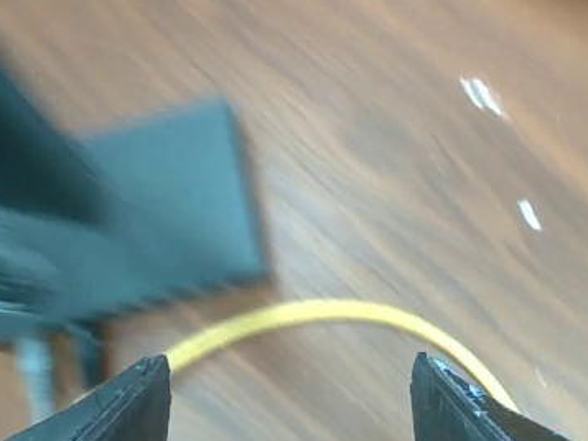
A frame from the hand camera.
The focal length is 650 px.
Distance of the point at x=233, y=239 from the lens (centimeters)? -> 32.1
If you measured from the camera, would the point at x=56, y=17 or the point at x=379, y=428 be closer? -> point at x=379, y=428
If I'm looking through this camera, how far away is the point at x=578, y=122 (centimeters)? -> 33.6
What's the spatial distance between the point at x=379, y=428 and the point at x=335, y=344 (centimeters)? -> 4.6
The point at x=578, y=122 is how far from the point at x=320, y=387 (centimeters)? -> 18.8
